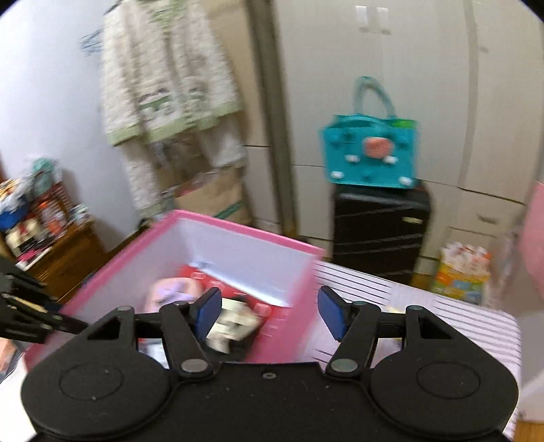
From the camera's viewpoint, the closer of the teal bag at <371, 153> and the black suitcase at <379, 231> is the teal bag.
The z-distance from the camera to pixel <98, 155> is 1186 millimeters.
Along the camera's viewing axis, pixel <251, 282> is 330 millimeters out.
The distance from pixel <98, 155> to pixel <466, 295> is 2061 millimeters.
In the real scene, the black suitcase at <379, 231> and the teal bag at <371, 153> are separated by 269 millimeters, point to point.
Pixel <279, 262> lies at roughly 281 millimeters from the camera.
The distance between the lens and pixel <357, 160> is 749 millimeters.
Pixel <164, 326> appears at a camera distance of 76 millimeters.
